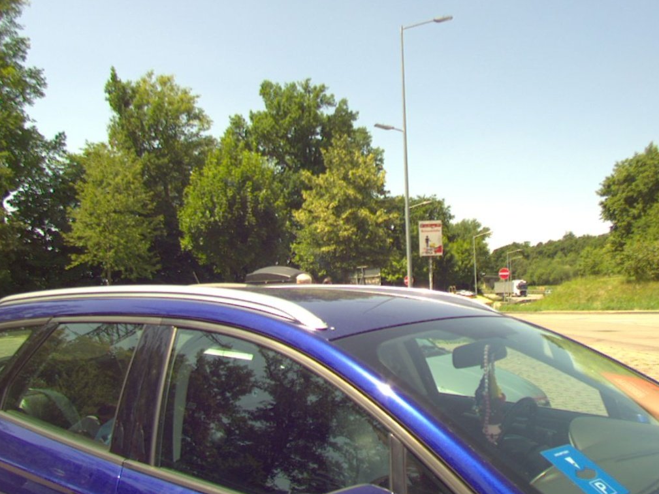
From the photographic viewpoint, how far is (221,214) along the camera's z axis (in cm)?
3462

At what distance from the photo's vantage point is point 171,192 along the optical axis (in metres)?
51.8

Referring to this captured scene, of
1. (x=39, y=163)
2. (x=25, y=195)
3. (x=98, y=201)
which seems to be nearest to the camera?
(x=98, y=201)

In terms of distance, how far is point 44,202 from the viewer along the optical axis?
130ft

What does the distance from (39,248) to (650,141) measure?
4324 cm

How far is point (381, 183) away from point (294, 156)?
160 ft

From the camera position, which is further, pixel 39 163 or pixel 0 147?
pixel 39 163

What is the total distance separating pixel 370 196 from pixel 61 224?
21183mm

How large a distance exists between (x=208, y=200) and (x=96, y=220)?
5877mm

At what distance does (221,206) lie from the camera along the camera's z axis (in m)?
34.6

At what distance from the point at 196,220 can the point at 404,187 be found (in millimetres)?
12516

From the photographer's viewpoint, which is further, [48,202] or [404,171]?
[48,202]

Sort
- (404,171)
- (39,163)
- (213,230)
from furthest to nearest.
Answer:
(39,163), (213,230), (404,171)

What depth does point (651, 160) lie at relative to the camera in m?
49.0

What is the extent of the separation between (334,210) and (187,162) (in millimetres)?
29382

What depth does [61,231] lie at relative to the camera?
37.1 m

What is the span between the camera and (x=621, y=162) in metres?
51.6

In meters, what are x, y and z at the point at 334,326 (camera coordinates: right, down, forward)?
(0.02, 0.30, 2.51)

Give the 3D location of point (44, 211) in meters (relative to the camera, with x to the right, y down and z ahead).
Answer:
(-16.39, -2.00, 37.05)

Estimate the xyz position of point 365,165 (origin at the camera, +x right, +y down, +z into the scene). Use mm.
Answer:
(1344, -2949, 24740)

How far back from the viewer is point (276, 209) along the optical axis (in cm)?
3584

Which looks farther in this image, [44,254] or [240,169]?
[44,254]

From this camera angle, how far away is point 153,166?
43.8 metres
